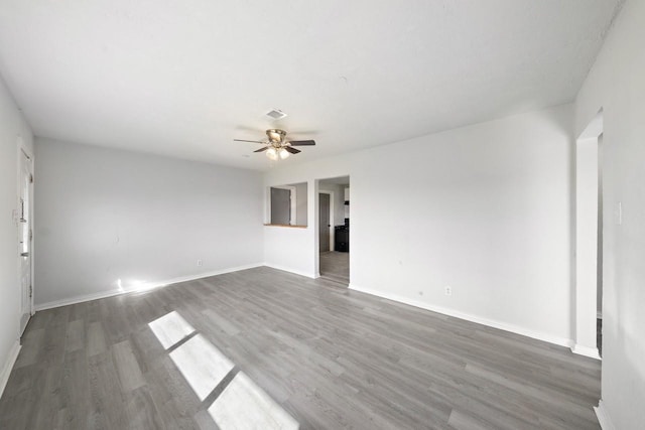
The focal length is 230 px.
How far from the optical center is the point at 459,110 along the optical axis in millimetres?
2389

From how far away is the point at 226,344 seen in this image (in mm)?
2305

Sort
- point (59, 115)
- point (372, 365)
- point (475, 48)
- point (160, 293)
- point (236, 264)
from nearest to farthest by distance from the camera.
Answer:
1. point (475, 48)
2. point (372, 365)
3. point (59, 115)
4. point (160, 293)
5. point (236, 264)

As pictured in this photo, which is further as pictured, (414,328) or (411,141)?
(411,141)

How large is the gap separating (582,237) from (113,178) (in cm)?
616

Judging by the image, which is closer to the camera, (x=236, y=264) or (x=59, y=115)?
(x=59, y=115)

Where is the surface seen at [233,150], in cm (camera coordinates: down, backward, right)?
(-110, -385, -151)

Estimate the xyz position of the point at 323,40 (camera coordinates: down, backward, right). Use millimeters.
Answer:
(-1089, -1416, 3)

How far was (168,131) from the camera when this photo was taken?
2975 mm

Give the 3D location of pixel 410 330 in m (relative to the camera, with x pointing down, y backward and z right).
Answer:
(1.31, -2.57, 1.00)

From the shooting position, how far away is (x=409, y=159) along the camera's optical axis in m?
3.31

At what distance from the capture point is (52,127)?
2832 millimetres

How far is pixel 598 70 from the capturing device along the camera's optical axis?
5.13 ft

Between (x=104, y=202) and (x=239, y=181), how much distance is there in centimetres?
237

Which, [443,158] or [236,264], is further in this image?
[236,264]

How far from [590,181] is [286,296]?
3762mm

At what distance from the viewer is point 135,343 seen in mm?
2320

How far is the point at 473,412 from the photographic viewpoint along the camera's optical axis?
1.51 metres

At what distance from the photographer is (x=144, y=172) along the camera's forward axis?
4055 mm

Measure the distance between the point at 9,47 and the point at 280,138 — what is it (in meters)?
2.02

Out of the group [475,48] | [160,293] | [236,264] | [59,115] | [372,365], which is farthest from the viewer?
[236,264]

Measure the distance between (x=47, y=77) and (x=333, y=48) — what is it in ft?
7.36

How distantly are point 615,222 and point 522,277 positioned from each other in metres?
1.41
